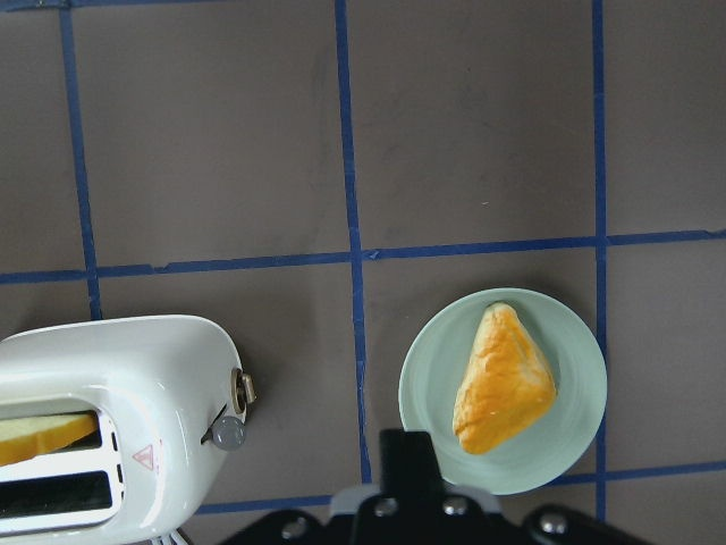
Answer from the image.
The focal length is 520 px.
knob pixel = (229, 432)
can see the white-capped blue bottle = 0
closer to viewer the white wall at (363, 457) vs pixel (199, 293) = not visible
deeper object, pixel (224, 453) vs pixel (599, 101) = pixel (599, 101)
